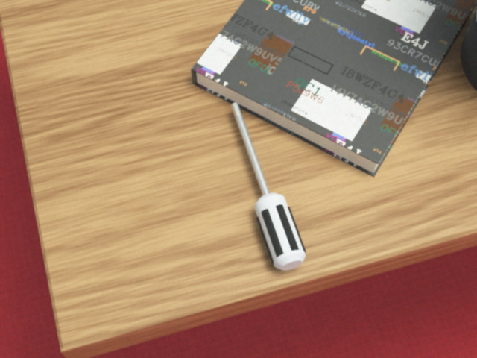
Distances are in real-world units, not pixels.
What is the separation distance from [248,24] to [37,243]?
0.786 m

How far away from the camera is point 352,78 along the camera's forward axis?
47.5cm

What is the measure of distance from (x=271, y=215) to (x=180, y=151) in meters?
0.080

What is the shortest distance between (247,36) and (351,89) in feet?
0.254

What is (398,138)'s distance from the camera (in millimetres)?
475

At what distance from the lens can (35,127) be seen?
1.583 ft

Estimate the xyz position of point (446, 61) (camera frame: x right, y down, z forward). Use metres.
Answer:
(0.139, -0.079, 0.502)

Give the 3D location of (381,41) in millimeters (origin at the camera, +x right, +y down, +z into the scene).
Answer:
(93, -89, 488)

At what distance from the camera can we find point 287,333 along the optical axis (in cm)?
111.2

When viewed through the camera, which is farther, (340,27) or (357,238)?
(340,27)

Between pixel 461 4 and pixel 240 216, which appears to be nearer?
pixel 240 216

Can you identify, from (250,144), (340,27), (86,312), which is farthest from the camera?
(340,27)

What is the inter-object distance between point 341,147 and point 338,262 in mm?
71

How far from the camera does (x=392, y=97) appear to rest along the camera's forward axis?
1.535ft

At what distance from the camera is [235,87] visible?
1.551 ft

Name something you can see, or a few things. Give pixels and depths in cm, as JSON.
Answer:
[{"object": "screwdriver", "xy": [273, 213], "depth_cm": 43.1}]

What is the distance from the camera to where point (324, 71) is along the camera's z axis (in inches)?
18.80

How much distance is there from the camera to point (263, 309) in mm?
1129
